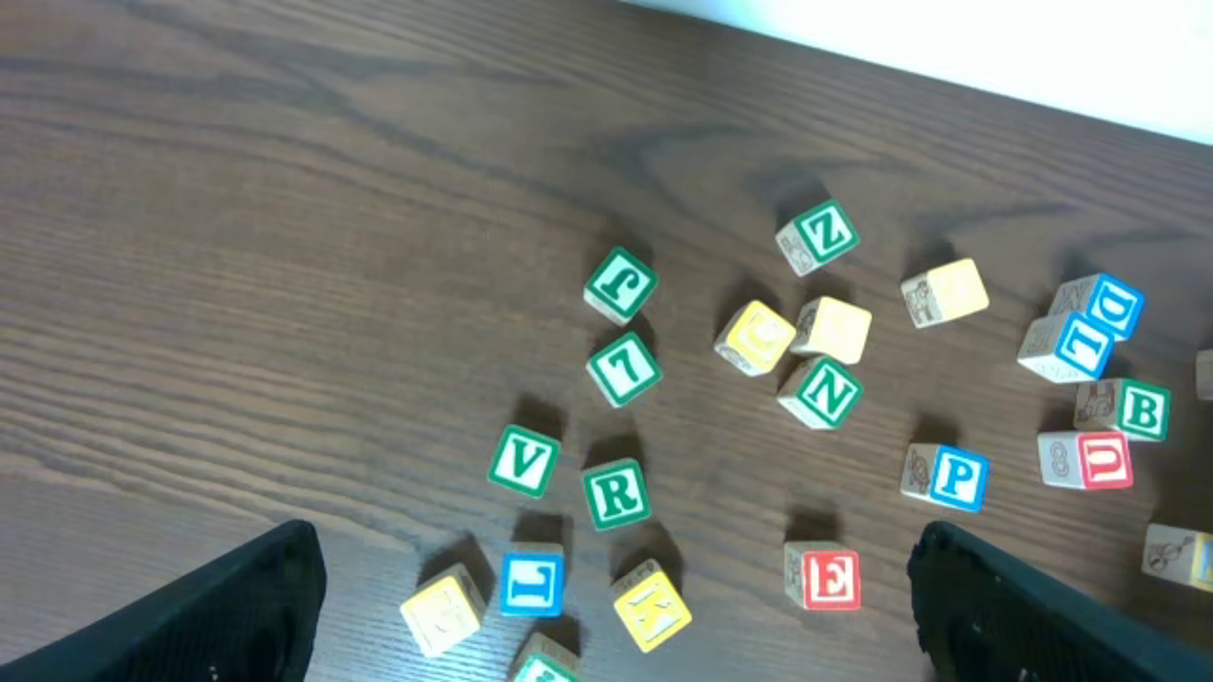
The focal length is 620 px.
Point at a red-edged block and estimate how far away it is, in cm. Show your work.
Location: (823, 586)
Endpoints: (785, 575), (859, 575)
Size in pixels = 859 - 785 = 74 px
Physical size: about 3.8 cm
Distance = focal length * physical size / size in pixels = 620 * 3.8 / 74 = 31.8 cm
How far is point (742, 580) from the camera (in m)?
0.347
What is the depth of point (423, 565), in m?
0.335
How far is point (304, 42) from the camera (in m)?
0.373
